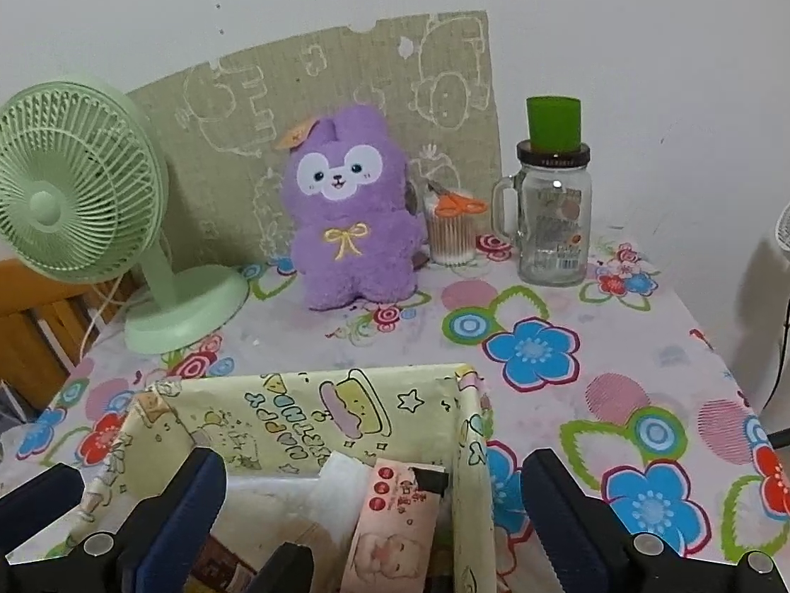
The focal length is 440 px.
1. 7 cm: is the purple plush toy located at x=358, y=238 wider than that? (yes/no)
yes
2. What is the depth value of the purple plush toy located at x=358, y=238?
Depth: 42.5 cm.
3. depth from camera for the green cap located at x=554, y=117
Close to 33.2 cm.
